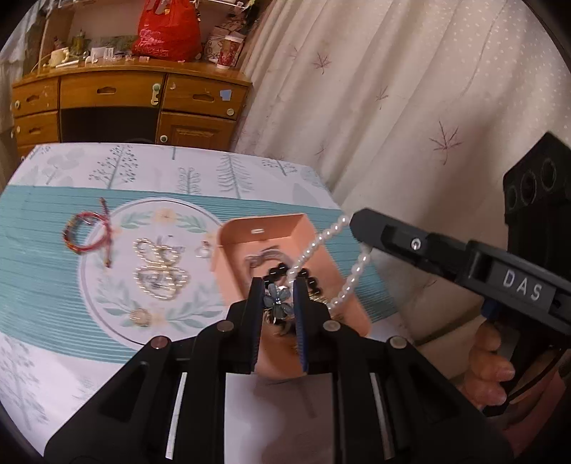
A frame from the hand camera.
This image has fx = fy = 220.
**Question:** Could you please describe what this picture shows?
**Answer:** A black gripper reaches over a table with a patterned cloth, where jewelry lies beside and inside a pink container, with a pale curtain and wooden furniture with drawers in the background.

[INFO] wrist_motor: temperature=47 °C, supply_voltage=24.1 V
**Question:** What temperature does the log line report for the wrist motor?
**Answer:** The log line reports a wrist motor temperature of 47 °C.

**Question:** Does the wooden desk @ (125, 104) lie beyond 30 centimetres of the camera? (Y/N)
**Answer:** Y

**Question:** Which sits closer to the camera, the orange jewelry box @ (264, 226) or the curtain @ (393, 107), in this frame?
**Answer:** The orange jewelry box

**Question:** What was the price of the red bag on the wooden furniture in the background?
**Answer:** The photo does not show its price.

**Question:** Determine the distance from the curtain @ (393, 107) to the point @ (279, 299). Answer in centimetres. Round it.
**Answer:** About 44 centimetres

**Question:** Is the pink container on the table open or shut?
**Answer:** The pink container is open at the top.

